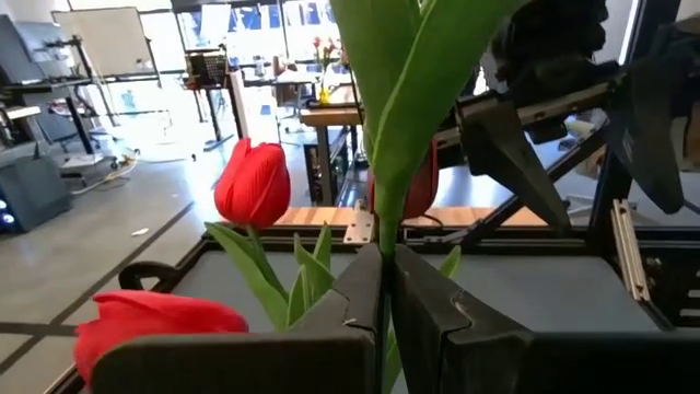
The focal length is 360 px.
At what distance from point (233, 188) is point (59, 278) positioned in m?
2.592

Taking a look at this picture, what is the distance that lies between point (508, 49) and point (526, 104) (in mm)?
36

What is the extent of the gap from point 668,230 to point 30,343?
2.372m

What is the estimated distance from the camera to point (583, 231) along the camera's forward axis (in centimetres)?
63.1

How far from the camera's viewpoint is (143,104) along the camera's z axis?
15.058 feet

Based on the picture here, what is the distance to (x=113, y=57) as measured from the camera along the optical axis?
168.97 inches

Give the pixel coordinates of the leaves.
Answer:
(421,77)

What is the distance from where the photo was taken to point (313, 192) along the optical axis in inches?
106.27

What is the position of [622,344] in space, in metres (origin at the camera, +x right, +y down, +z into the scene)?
(0.027, 0.014, 0.035)

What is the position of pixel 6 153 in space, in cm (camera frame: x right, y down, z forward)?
(-256.7, -34.6, 259.4)

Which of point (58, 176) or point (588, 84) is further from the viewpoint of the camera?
point (58, 176)

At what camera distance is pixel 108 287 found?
198.3 centimetres

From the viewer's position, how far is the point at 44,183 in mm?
2789

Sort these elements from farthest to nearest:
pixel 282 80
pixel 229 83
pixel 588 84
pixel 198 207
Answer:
pixel 282 80
pixel 229 83
pixel 198 207
pixel 588 84

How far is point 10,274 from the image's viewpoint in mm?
2145

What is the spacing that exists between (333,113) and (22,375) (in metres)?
1.781

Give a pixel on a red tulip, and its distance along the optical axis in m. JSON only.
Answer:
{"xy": [254, 184], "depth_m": 0.177}

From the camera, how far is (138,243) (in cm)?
241.6

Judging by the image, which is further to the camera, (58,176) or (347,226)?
(58,176)
